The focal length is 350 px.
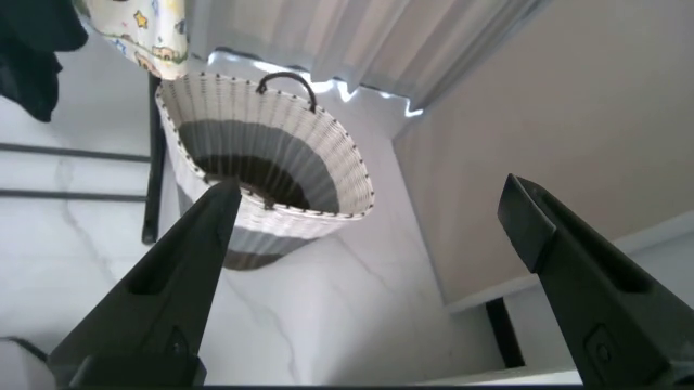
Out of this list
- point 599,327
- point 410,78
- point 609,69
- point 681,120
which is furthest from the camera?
point 410,78

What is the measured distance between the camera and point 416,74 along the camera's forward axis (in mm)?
1714

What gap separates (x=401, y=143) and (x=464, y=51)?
51.9 cm

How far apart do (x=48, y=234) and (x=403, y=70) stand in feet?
4.922

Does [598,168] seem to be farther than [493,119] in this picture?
No

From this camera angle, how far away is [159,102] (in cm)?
72.4

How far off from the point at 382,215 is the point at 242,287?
0.617m

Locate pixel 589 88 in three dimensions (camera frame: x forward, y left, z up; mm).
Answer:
(993, -707, 310)

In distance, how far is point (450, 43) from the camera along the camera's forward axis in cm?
157.8

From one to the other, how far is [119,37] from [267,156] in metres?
0.540

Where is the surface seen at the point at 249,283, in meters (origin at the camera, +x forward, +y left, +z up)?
(1.049, 0.285, -0.264)

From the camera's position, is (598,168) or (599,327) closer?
(599,327)

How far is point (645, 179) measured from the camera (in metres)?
0.867

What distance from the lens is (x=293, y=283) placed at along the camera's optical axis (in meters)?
1.110

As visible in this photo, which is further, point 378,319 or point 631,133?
point 378,319

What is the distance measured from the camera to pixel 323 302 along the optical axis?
1122mm

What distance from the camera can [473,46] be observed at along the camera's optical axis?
1.576 m

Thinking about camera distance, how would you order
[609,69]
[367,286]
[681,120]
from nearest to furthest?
1. [681,120]
2. [609,69]
3. [367,286]

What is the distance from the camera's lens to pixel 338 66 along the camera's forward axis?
156.0 centimetres

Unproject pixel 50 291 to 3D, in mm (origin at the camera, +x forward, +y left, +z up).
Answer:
(831, 713, -234)

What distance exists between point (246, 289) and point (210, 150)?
1.388 feet

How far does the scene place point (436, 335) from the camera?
1240mm

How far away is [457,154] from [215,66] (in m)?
1.023
